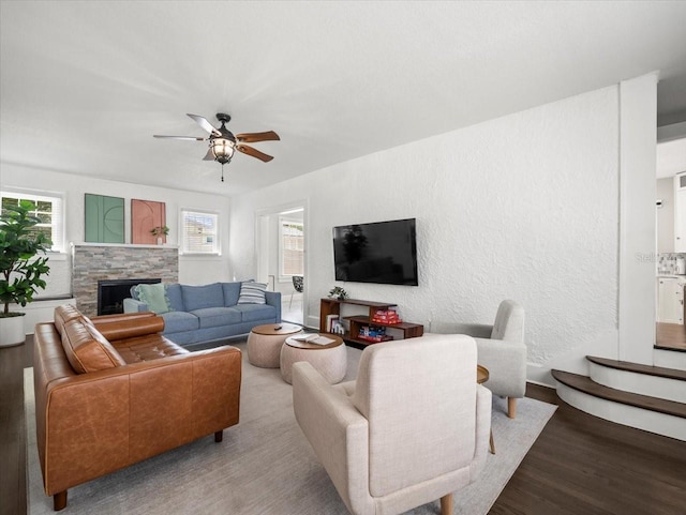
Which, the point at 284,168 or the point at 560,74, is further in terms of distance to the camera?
the point at 284,168

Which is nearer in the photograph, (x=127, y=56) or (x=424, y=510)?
(x=424, y=510)

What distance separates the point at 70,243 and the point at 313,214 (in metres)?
4.43

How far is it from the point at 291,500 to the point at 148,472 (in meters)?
0.89

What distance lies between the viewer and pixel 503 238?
3.41m

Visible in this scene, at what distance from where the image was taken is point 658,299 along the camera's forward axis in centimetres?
421

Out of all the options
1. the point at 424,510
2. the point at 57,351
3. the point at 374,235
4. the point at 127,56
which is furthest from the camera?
the point at 374,235

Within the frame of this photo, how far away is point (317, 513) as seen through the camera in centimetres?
153

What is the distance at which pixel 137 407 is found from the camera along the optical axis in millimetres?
1665

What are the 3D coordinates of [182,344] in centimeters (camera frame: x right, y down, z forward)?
(-213, 115, 417)

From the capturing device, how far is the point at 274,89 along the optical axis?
9.44 ft

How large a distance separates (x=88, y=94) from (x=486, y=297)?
4.51m

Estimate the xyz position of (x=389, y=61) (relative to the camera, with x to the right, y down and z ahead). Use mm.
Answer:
(370, -1558, 2496)

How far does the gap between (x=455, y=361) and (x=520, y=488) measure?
3.43 ft

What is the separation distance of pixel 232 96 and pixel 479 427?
325 cm

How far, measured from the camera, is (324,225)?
17.8 feet

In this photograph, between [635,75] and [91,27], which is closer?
[91,27]

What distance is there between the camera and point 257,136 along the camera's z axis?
9.84 feet

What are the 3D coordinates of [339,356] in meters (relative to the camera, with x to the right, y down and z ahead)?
(-0.04, 0.97, 3.09)

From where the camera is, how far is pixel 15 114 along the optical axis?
11.0 feet

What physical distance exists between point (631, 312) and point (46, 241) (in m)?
7.15

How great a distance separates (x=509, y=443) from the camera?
2.12 meters

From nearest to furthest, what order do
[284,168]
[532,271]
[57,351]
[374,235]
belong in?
[57,351], [532,271], [374,235], [284,168]
